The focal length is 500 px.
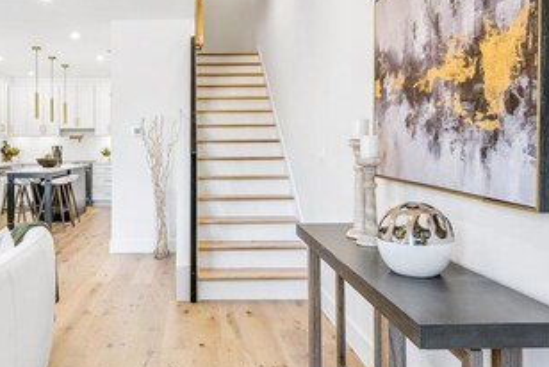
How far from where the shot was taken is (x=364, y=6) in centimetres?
298

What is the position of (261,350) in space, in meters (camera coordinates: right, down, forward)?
(-0.11, 1.02, 3.25)

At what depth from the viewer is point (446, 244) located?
1789mm

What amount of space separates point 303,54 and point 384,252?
9.74ft

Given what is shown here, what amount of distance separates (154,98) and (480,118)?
4525 millimetres

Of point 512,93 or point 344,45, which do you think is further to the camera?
point 344,45

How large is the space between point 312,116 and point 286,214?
112 centimetres

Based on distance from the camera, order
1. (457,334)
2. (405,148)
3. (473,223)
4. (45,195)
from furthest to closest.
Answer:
(45,195) > (405,148) > (473,223) > (457,334)

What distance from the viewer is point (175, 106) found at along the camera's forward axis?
5.76 meters

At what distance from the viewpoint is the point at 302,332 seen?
357 cm

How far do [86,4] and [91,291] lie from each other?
292cm

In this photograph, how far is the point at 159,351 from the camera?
312 centimetres

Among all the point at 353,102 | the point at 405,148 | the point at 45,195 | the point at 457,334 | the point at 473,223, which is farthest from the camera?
the point at 45,195

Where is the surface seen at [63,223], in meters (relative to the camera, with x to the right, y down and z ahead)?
(-3.29, 0.62, 7.47)

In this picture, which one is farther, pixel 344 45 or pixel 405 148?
pixel 344 45

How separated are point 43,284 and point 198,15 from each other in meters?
3.36

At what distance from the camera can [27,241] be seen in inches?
92.1

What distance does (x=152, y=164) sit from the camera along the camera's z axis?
5.65m

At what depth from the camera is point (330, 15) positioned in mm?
3659

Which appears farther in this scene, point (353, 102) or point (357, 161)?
point (353, 102)

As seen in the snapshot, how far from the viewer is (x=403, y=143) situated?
236cm

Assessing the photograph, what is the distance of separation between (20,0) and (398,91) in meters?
4.17

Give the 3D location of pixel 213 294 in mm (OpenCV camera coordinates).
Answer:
(-524, 896, 4152)
